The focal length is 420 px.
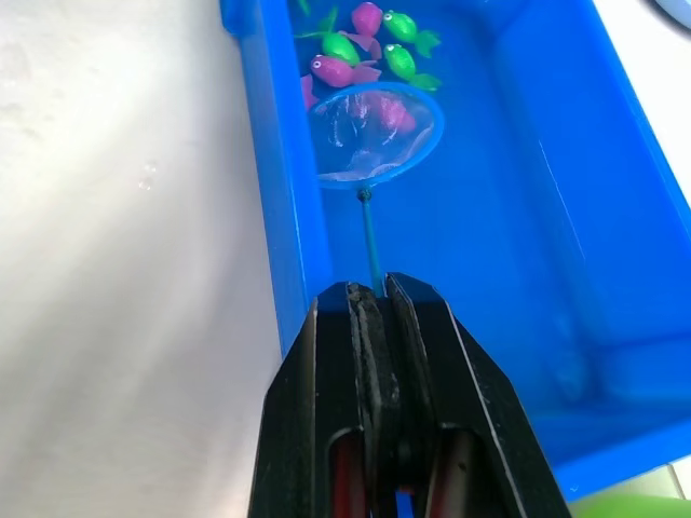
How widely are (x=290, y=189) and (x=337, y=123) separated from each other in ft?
0.291

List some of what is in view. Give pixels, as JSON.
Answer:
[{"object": "round light-blue net", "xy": [375, 134]}]

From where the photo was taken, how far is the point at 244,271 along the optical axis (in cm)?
19.5

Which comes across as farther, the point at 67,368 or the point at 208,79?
the point at 208,79

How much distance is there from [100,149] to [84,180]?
17 mm

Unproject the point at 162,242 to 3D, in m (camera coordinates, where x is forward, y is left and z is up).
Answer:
(0.187, 0.081, 0.006)

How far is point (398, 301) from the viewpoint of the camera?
0.077 metres

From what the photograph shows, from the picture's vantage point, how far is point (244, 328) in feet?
0.611

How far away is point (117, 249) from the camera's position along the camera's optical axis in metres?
0.178

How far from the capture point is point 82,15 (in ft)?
0.686

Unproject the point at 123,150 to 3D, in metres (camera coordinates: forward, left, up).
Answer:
(0.194, 0.103, 0.049)

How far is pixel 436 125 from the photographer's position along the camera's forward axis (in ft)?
0.605

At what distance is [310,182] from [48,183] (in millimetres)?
132

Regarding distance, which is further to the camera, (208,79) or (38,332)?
(208,79)

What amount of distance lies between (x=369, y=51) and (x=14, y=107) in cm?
17.3

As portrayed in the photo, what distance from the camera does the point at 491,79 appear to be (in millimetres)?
273

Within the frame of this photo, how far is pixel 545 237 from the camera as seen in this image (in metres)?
0.247

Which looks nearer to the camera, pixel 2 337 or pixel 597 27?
pixel 2 337
